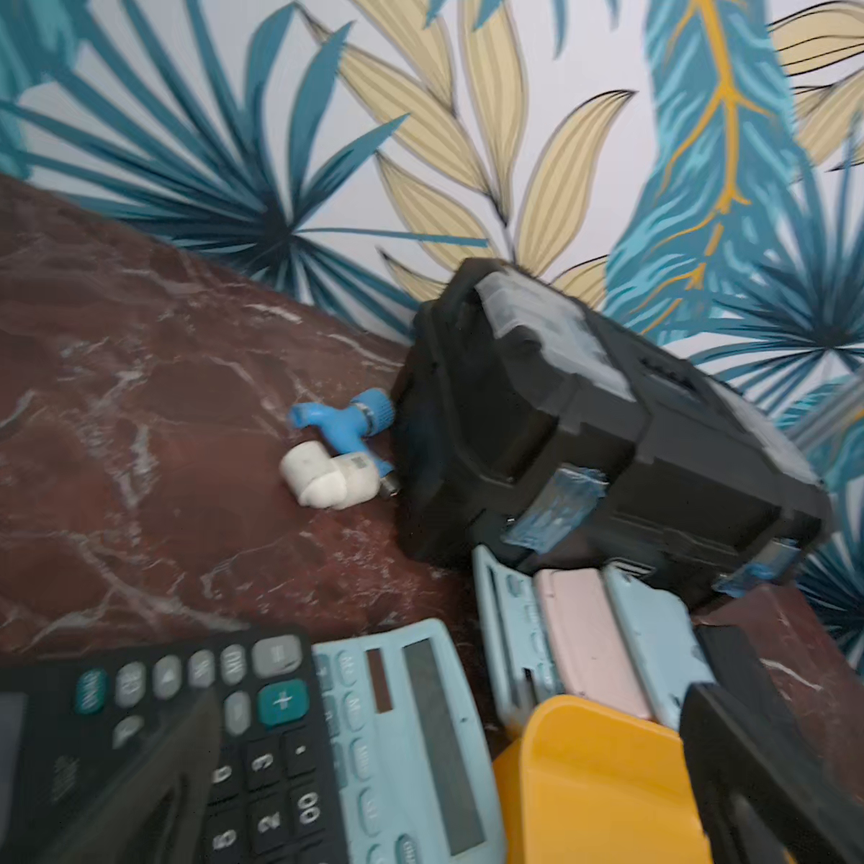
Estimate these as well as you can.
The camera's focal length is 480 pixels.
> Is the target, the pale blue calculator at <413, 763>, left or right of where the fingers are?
left
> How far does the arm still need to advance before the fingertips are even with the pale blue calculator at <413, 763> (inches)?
4in
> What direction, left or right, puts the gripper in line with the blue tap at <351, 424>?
left
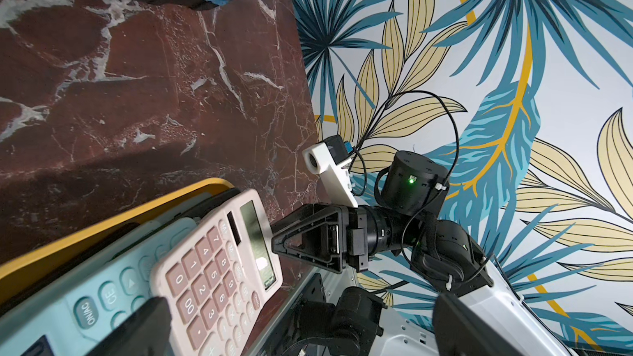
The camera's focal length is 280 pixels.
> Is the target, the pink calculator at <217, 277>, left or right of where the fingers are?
left
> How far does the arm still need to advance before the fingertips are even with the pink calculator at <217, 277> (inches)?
4in
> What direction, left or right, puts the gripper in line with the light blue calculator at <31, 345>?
left
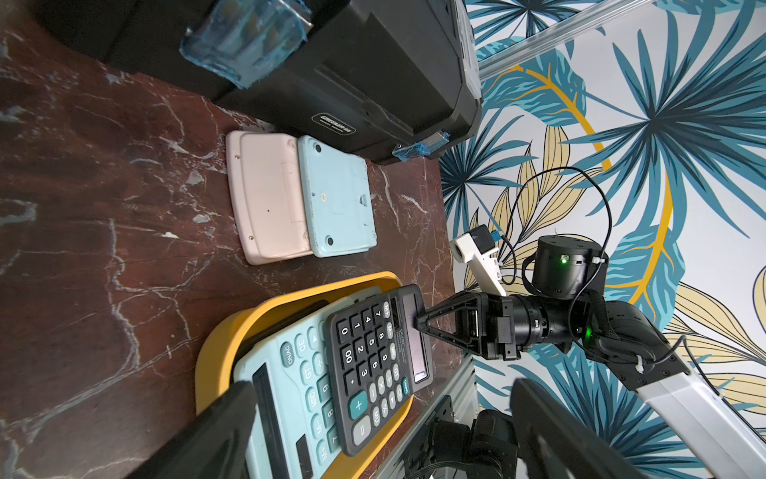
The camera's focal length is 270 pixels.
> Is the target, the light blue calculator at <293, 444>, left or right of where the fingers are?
left
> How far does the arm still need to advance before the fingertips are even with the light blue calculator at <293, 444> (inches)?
2in
